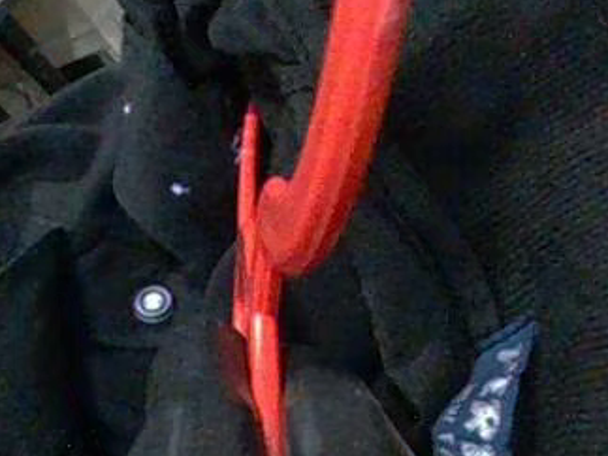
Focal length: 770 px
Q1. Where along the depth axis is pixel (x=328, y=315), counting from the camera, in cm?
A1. about 11.2 cm

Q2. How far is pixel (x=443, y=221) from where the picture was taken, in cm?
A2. about 10.9 cm

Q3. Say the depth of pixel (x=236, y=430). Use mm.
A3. about 68 mm

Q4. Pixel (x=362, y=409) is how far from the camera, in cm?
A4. about 7.6 cm

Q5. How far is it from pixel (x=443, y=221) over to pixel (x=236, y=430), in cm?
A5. about 5.1 cm

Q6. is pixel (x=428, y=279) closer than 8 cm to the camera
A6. no

